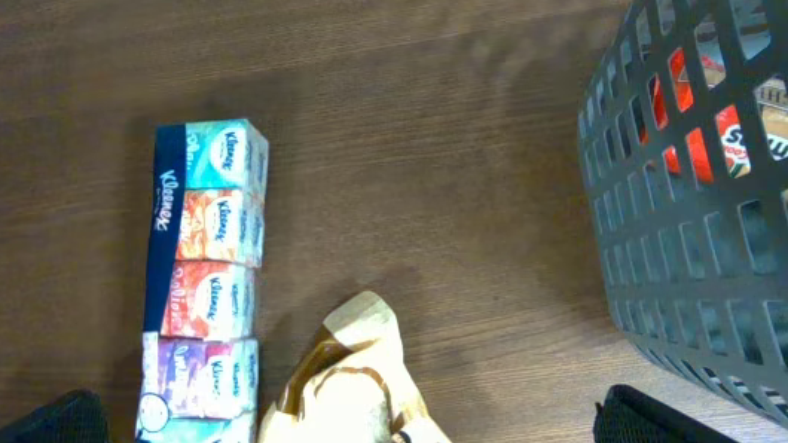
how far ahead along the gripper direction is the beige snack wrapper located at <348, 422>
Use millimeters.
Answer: 178 millimeters forward.
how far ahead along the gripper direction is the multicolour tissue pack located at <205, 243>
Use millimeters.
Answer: 235 millimeters forward.
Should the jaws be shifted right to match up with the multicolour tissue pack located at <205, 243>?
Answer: No
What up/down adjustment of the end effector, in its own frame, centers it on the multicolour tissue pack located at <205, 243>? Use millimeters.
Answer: Move 77 millimeters down.
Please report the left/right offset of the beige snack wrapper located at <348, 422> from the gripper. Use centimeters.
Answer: Looks like 1.1 centimeters to the left.
